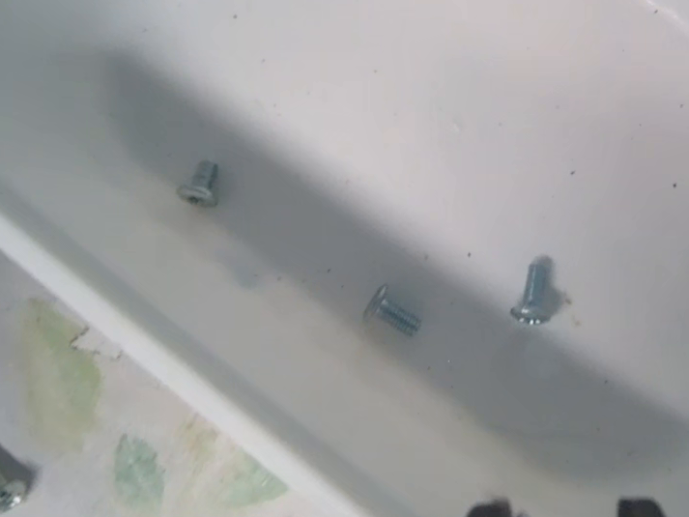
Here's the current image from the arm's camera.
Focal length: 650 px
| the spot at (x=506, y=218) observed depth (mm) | 201 |
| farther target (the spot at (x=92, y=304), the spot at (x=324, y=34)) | spot at (x=324, y=34) |
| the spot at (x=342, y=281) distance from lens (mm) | 217 |
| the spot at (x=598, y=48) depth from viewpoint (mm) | 194 |
